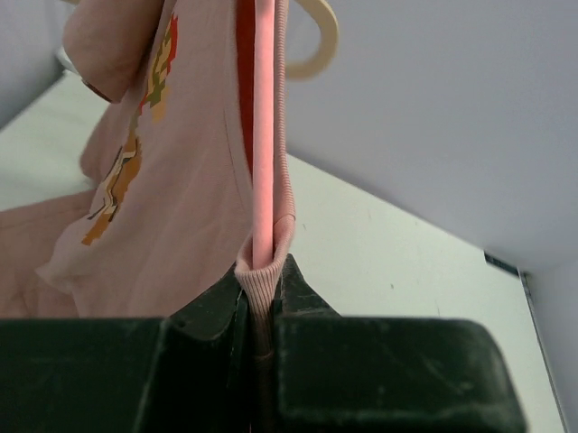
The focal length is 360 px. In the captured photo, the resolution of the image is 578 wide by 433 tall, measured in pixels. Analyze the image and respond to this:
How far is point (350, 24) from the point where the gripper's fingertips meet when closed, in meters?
0.541

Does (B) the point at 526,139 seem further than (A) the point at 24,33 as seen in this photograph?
Yes

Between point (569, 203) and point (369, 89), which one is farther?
point (569, 203)

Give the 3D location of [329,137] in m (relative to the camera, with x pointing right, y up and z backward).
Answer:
(0.097, 0.171, -0.736)

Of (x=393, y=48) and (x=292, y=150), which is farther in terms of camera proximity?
(x=292, y=150)

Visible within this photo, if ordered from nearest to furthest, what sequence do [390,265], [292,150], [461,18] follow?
[461,18]
[390,265]
[292,150]

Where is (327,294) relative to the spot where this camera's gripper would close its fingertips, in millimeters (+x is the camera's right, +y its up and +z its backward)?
(83, -112, -465)

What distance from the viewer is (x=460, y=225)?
860mm

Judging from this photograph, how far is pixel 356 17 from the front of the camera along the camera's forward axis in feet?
1.817

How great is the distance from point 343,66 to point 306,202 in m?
0.260

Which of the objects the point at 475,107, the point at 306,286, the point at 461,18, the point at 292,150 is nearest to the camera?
the point at 306,286

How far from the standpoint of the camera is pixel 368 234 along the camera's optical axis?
2.420 feet

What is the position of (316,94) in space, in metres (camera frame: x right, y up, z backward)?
(0.065, 0.237, -0.666)

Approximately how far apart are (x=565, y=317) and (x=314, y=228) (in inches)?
24.66

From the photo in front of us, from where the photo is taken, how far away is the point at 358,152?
29.55 inches

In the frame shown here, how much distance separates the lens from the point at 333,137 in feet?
2.406

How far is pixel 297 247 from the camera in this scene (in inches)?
25.32

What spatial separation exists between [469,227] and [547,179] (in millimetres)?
196

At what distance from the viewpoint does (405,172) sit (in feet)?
2.519

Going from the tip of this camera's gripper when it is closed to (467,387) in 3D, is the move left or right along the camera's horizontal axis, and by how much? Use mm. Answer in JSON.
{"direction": "right", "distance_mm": 21}

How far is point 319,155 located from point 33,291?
56.6cm

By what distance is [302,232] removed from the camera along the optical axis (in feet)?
2.190

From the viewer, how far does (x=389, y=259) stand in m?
0.723

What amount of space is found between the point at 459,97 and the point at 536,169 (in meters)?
0.240

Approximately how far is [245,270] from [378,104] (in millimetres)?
630

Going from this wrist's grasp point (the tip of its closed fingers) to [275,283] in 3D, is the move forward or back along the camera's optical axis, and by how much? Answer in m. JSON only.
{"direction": "back", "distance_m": 0.049}

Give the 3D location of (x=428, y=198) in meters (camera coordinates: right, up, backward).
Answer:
(0.336, 0.051, -0.811)
